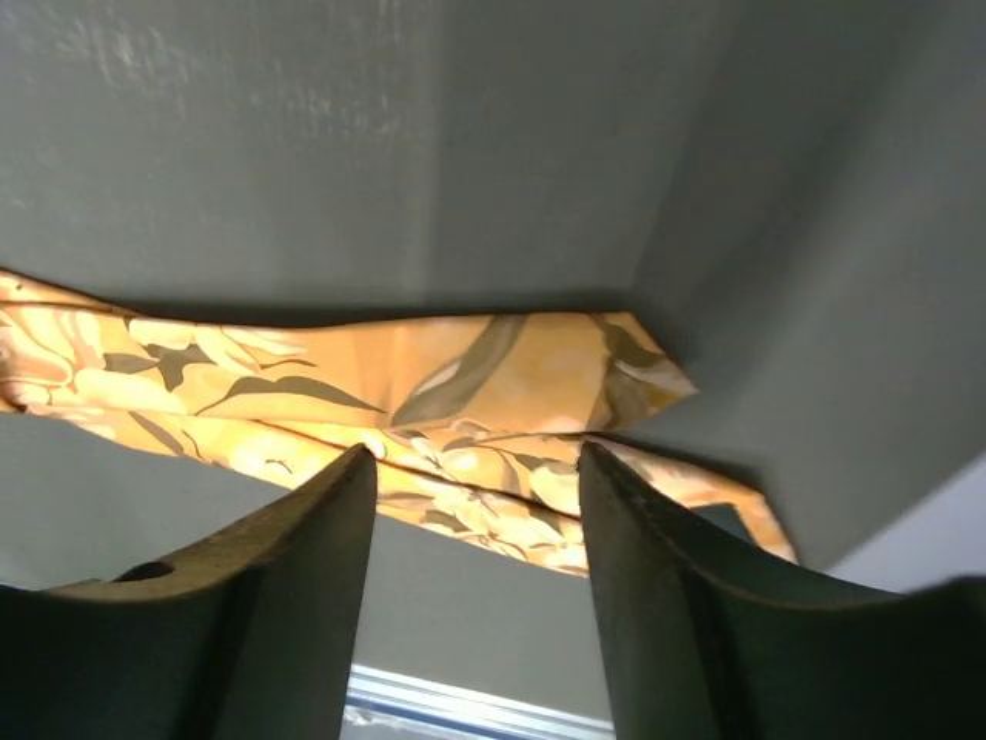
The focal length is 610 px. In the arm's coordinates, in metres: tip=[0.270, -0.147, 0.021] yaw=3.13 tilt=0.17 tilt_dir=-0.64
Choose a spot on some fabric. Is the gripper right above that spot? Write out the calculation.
Fabric: at (473, 409)
Where the gripper would land: (479, 446)
Gap right in the picture ~ -0.001 m
Gap up in the picture ~ 0.017 m
Picture right, in the arm's axes = (cos(yaw), sin(yaw)) = (cos(3.13), sin(3.13)) = (-1.000, 0.012)
Picture up, in the arm's axes = (-sin(yaw), cos(yaw)) = (-0.012, -1.000)
Move = gap right * picture right + gap up * picture up = -0.001 * (-1.000, 0.012) + 0.017 * (-0.012, -1.000) = (0.001, -0.017) m
Goal = tip + move = (0.270, -0.147) + (0.001, -0.017) = (0.271, -0.164) m
Length of the move = sqrt(0.001**2 + (-0.017)**2) = 0.017 m
Lined up (within 0.02 m)? 0.017 < 0.02, so yes
